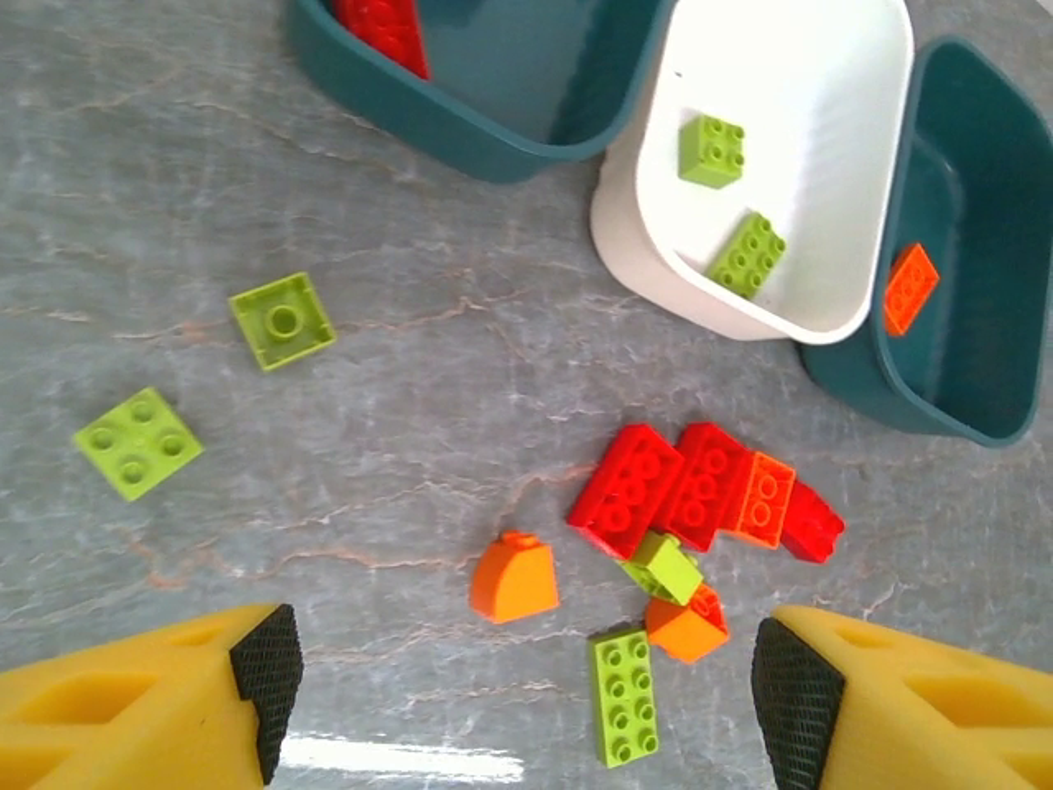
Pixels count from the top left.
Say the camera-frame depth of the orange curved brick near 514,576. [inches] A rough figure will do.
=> 11 in
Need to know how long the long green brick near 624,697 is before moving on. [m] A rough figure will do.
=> 0.06 m
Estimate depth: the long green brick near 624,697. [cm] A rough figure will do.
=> 33 cm
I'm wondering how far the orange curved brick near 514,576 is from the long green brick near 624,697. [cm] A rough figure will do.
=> 10 cm
